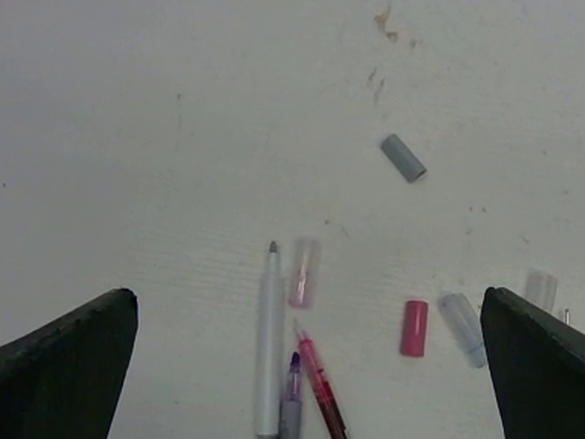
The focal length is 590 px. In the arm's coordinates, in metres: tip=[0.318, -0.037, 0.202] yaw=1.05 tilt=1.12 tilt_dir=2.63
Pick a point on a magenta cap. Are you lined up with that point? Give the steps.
Magenta cap: at (415, 311)
Where the gripper would land, going straight down: (331, 338)
Offset right in the image ~ 0.047 m
Offset up in the image ~ 0.014 m
Image right, in the arm's axes = (cos(yaw), sin(yaw)) = (cos(1.05), sin(1.05)) = (0.498, 0.867)
Image up, in the arm's axes = (-sin(yaw), cos(yaw)) = (-0.867, 0.498)
Move = offset right * image right + offset up * image up = 0.047 * (0.498, 0.867) + 0.014 * (-0.867, 0.498) = (0.011, 0.048) m
New position = tip + move = (0.318, -0.037) + (0.011, 0.048) = (0.329, 0.011) m
Length of the move = sqrt(0.011**2 + 0.048**2) = 0.049 m
Lined up (within 0.02 m)? 0.049 >= 0.02, so no
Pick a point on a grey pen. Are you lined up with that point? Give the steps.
Grey pen: at (290, 409)
Where the gripper would land, going straight down: (331, 338)
Offset right in the image ~ -0.021 m
Offset up in the image ~ -0.037 m
Image right, in the arm's axes = (cos(yaw), sin(yaw)) = (cos(1.05), sin(1.05)) = (0.498, 0.867)
Image up, in the arm's axes = (-sin(yaw), cos(yaw)) = (-0.867, 0.498)
Move = offset right * image right + offset up * image up = -0.021 * (0.498, 0.867) + (-0.037) * (-0.867, 0.498) = (0.022, -0.037) m
New position = tip + move = (0.318, -0.037) + (0.022, -0.037) = (0.340, -0.074) m
Length of the move = sqrt(0.022**2 + (-0.037)**2) = 0.043 m
Lined up (within 0.02 m)? 0.043 >= 0.02, so no
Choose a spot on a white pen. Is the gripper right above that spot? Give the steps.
White pen: at (271, 314)
Where the gripper would land, going straight down: (331, 338)
Offset right in the image ~ -0.033 m
Offset up in the image ~ 0.013 m
Image right, in the arm's axes = (cos(yaw), sin(yaw)) = (cos(1.05), sin(1.05)) = (0.498, 0.867)
Image up, in the arm's axes = (-sin(yaw), cos(yaw)) = (-0.867, 0.498)
Move = offset right * image right + offset up * image up = -0.033 * (0.498, 0.867) + 0.013 * (-0.867, 0.498) = (-0.028, -0.022) m
New position = tip + move = (0.318, -0.037) + (-0.028, -0.022) = (0.290, -0.059) m
Length of the move = sqrt((-0.028)**2 + (-0.022)**2) = 0.036 m
Lined up (within 0.02 m)? 0.036 >= 0.02, so no
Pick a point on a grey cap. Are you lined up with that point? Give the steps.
Grey cap: at (394, 149)
Where the gripper would land, going straight down: (331, 338)
Offset right in the image ~ 0.037 m
Offset up in the image ~ 0.112 m
Image right, in the arm's axes = (cos(yaw), sin(yaw)) = (cos(1.05), sin(1.05)) = (0.498, 0.867)
Image up, in the arm's axes = (-sin(yaw), cos(yaw)) = (-0.867, 0.498)
Move = offset right * image right + offset up * image up = 0.037 * (0.498, 0.867) + 0.112 * (-0.867, 0.498) = (-0.079, 0.088) m
New position = tip + move = (0.318, -0.037) + (-0.079, 0.088) = (0.239, 0.051) m
Length of the move = sqrt((-0.079)**2 + 0.088**2) = 0.118 m
Lined up (within 0.02 m)? 0.118 >= 0.02, so no
